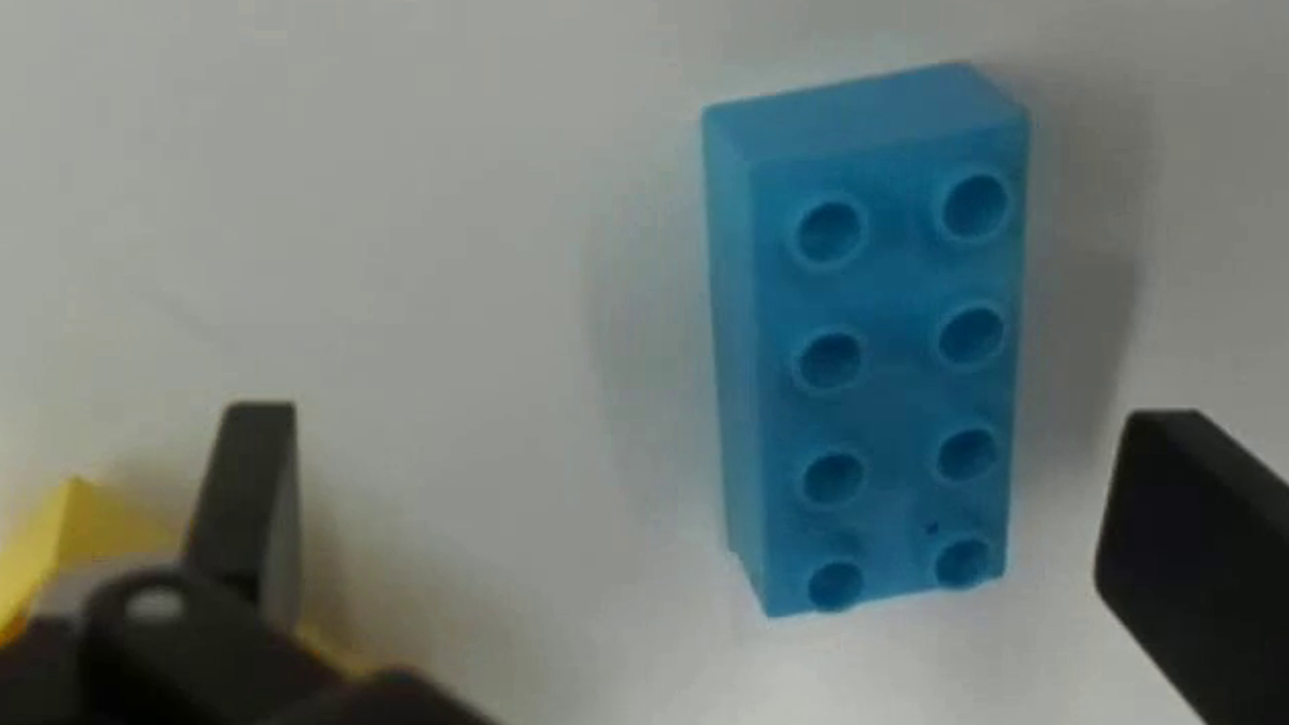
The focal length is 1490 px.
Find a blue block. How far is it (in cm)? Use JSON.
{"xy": [866, 172], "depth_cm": 17.6}
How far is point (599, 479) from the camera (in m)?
0.212
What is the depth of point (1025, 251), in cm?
18.2
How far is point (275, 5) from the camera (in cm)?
18.1
